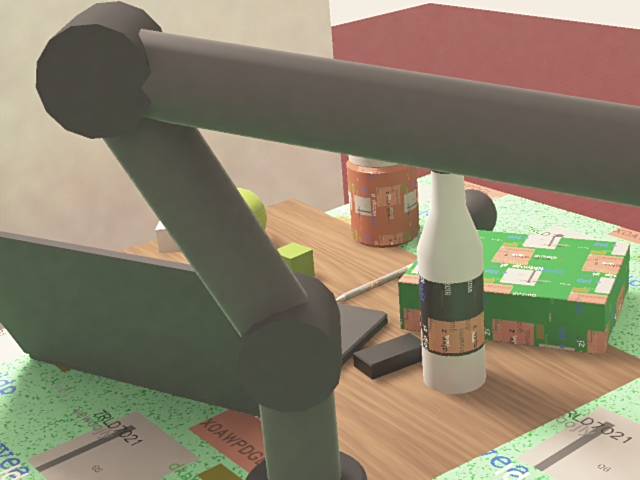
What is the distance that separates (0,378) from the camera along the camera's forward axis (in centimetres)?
110.1

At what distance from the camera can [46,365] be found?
112.0cm

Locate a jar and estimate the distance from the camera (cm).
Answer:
[382,202], 130.9 cm

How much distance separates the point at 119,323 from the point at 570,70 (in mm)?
4632

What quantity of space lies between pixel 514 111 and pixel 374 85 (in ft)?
0.278

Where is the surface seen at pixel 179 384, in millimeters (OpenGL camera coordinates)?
(-134, -138, -1017)

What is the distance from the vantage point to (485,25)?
21.112 feet

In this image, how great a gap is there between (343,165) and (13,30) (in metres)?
2.866

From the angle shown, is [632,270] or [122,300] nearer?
[122,300]

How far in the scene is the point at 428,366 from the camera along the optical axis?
100.7 centimetres

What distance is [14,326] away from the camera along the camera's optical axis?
108.9 centimetres

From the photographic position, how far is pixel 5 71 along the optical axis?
1.381 m

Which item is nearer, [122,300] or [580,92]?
[122,300]

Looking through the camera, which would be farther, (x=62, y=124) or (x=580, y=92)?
(x=580, y=92)

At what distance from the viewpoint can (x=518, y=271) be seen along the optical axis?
1.108 meters

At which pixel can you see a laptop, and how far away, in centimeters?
(133, 319), 95.5 centimeters

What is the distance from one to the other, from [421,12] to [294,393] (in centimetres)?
645.0

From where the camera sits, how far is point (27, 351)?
1.126m

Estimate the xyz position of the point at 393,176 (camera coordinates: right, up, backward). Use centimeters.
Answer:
(9.0, 7.7, -129.8)
